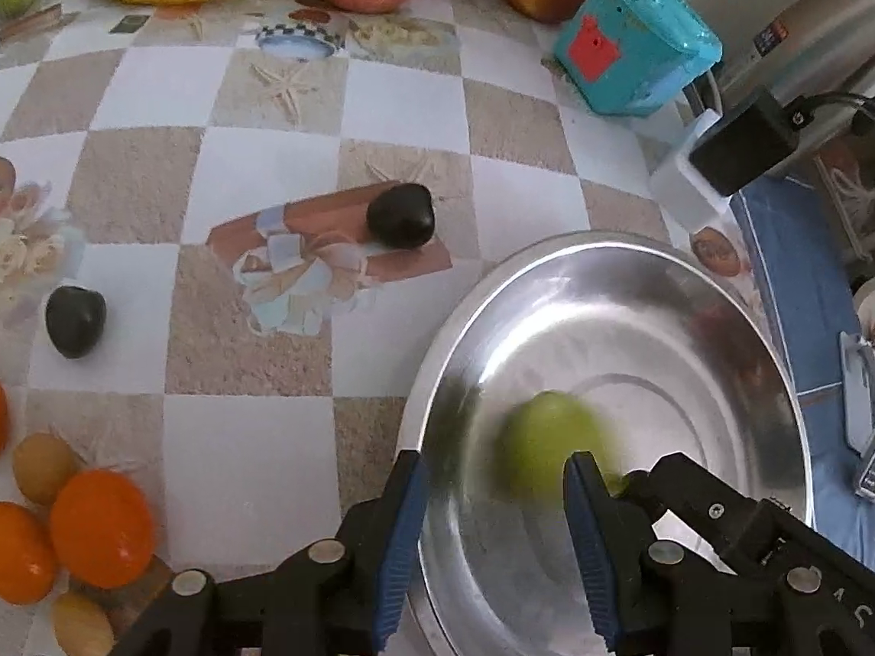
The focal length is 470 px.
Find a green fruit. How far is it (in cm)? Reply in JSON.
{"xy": [552, 427], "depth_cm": 17.8}
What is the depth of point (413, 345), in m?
0.188
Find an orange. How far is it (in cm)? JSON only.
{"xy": [106, 507], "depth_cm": 9.8}
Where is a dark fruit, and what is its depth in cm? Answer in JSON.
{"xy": [403, 213], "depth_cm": 18.1}
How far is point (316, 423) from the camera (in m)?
0.163
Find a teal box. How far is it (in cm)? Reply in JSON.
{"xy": [633, 44], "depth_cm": 23.5}
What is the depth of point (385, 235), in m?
0.186
